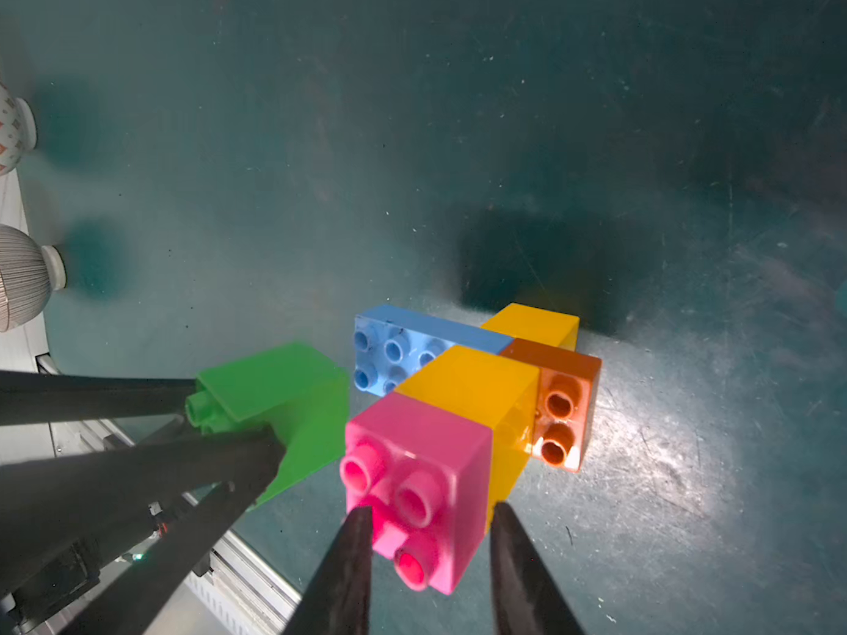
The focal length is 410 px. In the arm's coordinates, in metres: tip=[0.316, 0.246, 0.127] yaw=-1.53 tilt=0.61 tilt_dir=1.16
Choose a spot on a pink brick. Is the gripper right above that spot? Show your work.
Pink brick: at (433, 445)
Spot straight below the gripper: (419, 532)
Gap right in the image ≈ 0.001 m
Gap up in the image ≈ 0.019 m
Image right, in the arm's axes = (cos(yaw), sin(yaw)) = (cos(-1.53), sin(-1.53)) = (0.041, -0.999)
Image up, in the arm's axes = (-sin(yaw), cos(yaw)) = (0.999, 0.041)
Move = gap right × image right + gap up × image up = 0.001 × (0.041, -0.999) + 0.019 × (0.999, 0.041) = (0.019, 0.000) m
New position = tip + move = (0.316, 0.246) + (0.019, 0.000) = (0.335, 0.246) m
Length of the move = √(0.019² + 0.000²) = 0.019 m
Lined up (within 0.02 m)? 0.019 < 0.02, so yes
